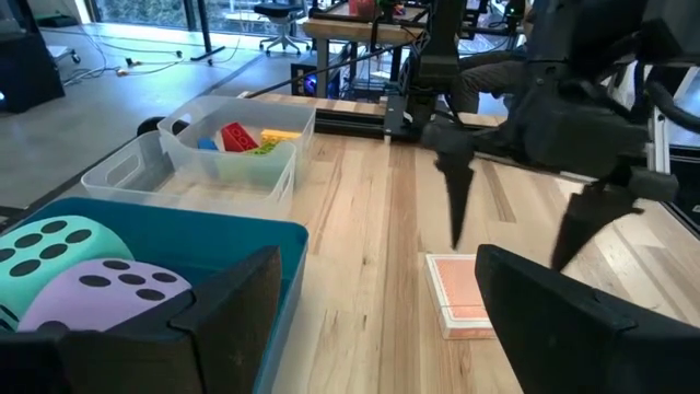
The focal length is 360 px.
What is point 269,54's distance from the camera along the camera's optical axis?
4.27 meters

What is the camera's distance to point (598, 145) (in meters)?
0.21

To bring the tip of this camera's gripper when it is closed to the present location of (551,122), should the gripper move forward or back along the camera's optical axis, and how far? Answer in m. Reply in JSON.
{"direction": "forward", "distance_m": 0.107}

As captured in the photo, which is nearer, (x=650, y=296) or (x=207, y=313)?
(x=207, y=313)

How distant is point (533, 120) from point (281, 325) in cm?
23.2

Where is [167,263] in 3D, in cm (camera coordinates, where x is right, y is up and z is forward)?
(-19.0, -6.5, 36.4)

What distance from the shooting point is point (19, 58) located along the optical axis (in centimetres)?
268.3

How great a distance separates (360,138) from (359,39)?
4.255ft

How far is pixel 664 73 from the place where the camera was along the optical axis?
1.732ft

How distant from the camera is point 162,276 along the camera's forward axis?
0.25 meters

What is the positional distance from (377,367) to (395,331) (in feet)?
0.13

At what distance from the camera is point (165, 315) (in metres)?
0.06

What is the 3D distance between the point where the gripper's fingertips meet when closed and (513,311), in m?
0.04

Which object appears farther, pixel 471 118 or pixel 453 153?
pixel 471 118

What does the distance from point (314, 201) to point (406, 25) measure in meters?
1.58

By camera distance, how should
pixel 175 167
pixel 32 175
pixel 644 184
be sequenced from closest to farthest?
pixel 644 184, pixel 175 167, pixel 32 175

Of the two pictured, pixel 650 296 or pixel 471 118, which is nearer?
pixel 650 296

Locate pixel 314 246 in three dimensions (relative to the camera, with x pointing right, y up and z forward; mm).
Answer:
(-43, -53, 406)

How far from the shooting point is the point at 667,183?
24.3 cm

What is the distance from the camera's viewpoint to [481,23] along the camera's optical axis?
2229 mm

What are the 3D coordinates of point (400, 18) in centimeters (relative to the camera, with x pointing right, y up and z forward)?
(25.3, 95.0, 183.8)

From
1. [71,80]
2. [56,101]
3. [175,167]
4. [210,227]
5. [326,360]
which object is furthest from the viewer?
[71,80]

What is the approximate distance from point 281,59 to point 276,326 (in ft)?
14.13

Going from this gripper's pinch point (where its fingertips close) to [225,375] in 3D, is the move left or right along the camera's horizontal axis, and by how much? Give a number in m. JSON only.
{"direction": "left", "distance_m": 0.035}

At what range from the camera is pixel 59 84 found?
9.859ft

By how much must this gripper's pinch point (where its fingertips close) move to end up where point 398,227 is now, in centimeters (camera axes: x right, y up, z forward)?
(4.8, -1.4, 33.5)

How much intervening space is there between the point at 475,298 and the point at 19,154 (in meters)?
2.91
